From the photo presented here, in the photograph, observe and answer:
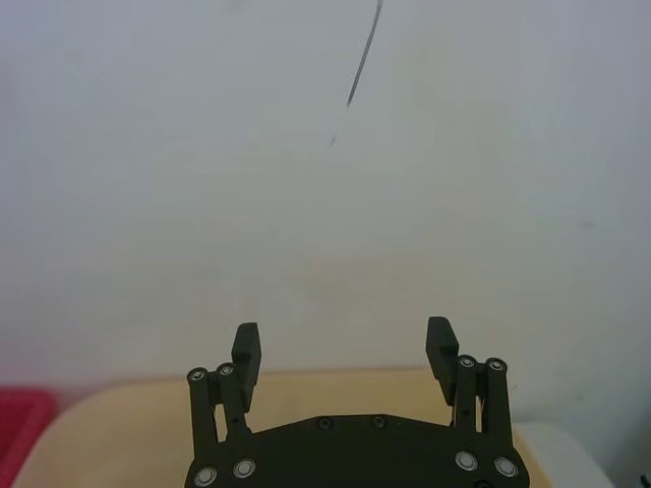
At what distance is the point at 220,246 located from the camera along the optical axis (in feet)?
0.939

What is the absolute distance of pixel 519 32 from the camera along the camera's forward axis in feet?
0.784

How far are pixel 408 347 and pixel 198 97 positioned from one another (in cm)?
27.2

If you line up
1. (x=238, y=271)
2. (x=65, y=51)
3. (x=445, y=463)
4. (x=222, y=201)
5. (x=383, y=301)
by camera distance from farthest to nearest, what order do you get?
1. (x=383, y=301)
2. (x=238, y=271)
3. (x=222, y=201)
4. (x=65, y=51)
5. (x=445, y=463)

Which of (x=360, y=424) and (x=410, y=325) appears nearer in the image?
(x=360, y=424)

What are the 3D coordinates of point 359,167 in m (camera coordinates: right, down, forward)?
(0.022, -0.053, 0.273)

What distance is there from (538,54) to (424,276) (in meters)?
0.175

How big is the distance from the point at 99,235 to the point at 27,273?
0.059m

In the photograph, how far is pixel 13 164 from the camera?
235 millimetres

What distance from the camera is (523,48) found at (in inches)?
9.61

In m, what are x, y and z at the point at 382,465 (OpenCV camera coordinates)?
(0.014, 0.055, 0.099)

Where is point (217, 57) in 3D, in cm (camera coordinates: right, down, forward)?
(-6.3, -10.7, 22.6)

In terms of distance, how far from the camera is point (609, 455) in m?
0.497

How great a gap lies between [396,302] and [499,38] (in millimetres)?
206

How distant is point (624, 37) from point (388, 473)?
29.5 centimetres

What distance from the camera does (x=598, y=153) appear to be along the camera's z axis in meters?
0.289

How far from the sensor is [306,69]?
0.237 metres

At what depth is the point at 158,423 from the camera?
32.9cm

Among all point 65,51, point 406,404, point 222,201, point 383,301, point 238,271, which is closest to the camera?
point 65,51

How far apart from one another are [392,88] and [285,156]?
0.079 metres

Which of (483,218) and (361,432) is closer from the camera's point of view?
(361,432)

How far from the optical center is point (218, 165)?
25.6 cm

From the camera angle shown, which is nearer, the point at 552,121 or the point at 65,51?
the point at 65,51
